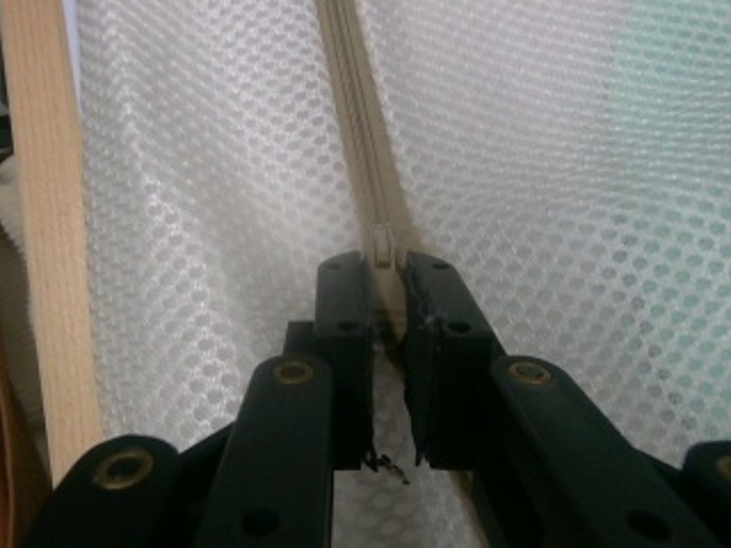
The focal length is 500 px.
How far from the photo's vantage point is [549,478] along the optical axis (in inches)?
2.15

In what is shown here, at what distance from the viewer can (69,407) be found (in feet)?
0.41

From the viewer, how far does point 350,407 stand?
76mm

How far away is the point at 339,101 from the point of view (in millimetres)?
122

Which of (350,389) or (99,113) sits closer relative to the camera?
(350,389)

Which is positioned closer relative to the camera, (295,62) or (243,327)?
(243,327)

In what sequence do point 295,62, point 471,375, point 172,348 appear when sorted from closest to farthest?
1. point 471,375
2. point 172,348
3. point 295,62

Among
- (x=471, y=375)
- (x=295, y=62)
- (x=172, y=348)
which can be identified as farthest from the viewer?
(x=295, y=62)

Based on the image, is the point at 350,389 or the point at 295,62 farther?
the point at 295,62

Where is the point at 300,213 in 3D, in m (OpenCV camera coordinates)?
(-0.016, -0.015, 0.124)

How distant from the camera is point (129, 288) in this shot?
0.12m

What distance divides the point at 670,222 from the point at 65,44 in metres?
0.18

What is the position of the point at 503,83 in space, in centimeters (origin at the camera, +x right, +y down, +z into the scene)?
(3.8, -5.3, 13.9)

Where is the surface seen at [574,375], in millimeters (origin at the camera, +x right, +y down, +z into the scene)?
(47, 23, 116)

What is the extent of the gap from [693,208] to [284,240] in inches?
3.91

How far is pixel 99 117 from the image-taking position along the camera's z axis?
126 millimetres

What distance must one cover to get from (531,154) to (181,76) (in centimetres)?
9.6

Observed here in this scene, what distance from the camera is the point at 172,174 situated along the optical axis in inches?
4.79

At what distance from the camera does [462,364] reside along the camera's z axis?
7.5 cm

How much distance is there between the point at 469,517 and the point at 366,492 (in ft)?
0.06

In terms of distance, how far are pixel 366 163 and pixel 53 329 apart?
3.75 inches

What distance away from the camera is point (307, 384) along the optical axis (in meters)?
0.07

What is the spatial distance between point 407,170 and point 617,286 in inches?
2.26
